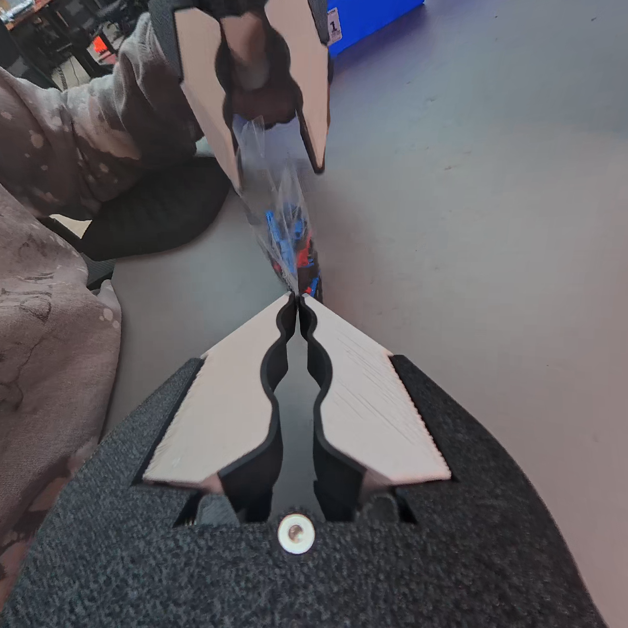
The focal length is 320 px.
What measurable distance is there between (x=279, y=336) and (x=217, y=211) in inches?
9.99

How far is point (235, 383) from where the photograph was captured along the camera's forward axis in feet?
0.28

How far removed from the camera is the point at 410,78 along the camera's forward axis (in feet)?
1.11

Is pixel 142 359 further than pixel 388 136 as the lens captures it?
No

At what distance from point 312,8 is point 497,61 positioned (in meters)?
0.21

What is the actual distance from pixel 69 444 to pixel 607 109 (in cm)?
41.4

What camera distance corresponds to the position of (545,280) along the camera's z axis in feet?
0.58

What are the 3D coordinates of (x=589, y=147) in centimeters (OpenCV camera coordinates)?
(17.4, -10.5, 21.8)

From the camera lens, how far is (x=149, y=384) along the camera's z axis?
22.3 cm

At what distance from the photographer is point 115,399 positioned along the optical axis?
0.23 metres

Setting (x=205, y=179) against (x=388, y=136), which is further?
(x=205, y=179)

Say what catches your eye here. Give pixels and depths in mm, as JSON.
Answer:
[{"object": "grey table", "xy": [497, 235], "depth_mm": 203}]

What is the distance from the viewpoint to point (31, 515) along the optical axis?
0.17 metres

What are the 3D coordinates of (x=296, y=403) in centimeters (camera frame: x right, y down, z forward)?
(-1.1, 5.2, 18.2)

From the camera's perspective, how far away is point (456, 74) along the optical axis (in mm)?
314

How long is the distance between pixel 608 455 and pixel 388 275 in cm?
13.4

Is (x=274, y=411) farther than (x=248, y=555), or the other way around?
(x=274, y=411)

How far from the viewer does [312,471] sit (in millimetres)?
158
